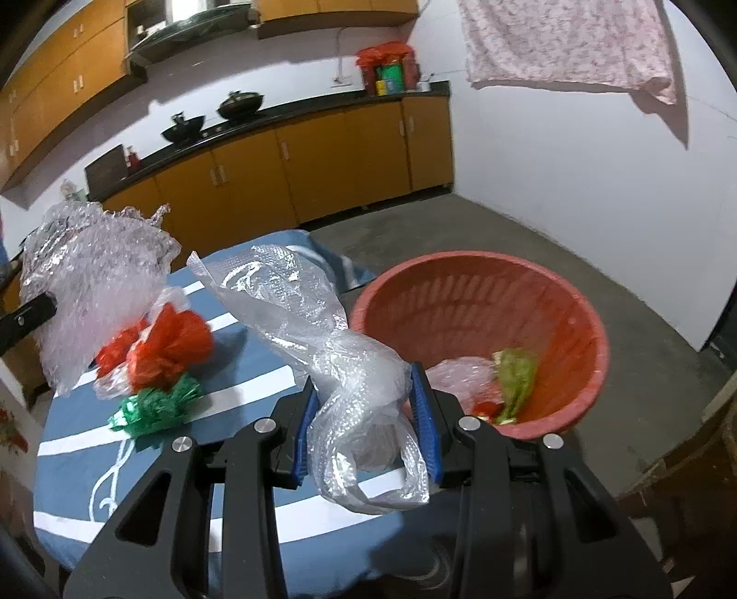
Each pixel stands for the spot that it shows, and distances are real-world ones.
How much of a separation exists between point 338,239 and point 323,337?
1.544m

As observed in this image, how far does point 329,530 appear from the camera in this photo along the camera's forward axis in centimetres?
13.2

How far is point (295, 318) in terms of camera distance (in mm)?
106

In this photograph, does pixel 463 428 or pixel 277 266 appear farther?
pixel 277 266

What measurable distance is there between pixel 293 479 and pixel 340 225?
177.1 centimetres

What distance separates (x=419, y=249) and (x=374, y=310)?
1121mm

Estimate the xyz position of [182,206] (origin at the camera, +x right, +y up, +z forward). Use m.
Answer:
(-1.074, 0.539, 1.326)

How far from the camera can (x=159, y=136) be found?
1.382m

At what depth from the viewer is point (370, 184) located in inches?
67.58

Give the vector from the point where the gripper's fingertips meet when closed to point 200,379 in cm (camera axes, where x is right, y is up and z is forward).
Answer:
(-18.0, -5.0, 12.7)

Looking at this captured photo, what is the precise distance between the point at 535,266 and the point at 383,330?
0.220m

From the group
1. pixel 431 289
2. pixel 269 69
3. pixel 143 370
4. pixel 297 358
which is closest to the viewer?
pixel 297 358

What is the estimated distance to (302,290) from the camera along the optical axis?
0.372 feet

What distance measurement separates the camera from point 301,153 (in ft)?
4.765

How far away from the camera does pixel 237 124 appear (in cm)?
140.6

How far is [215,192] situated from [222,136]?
0.331 metres

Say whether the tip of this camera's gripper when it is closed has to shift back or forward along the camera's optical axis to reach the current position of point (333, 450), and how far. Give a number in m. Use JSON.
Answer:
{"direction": "back", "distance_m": 0.059}

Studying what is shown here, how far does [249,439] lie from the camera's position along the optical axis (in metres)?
0.066

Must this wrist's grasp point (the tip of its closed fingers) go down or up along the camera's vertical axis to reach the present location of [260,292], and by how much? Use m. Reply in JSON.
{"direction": "up", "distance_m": 0.039}

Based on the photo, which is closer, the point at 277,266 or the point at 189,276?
the point at 277,266

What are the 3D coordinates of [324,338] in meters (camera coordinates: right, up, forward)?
(-0.016, -0.014, 0.102)

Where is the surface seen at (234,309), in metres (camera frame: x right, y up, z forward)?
(-0.055, -0.004, 0.107)

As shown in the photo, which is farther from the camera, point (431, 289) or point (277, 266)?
point (431, 289)

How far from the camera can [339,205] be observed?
1725 millimetres

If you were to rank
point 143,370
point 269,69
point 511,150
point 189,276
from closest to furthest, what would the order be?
point 143,370 → point 189,276 → point 511,150 → point 269,69

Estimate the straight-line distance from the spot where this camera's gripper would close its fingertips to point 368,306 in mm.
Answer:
179

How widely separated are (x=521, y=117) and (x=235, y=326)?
62.08 inches
